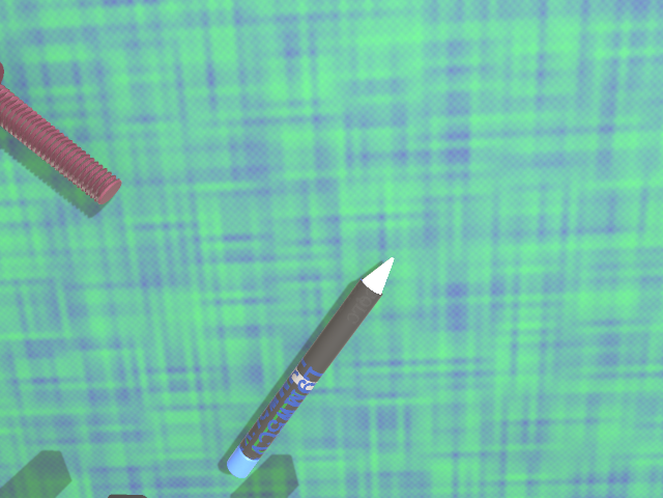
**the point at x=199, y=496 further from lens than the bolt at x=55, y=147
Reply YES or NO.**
YES.

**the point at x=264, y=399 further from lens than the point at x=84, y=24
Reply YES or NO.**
YES.

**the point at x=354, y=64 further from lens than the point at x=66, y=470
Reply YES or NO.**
NO.

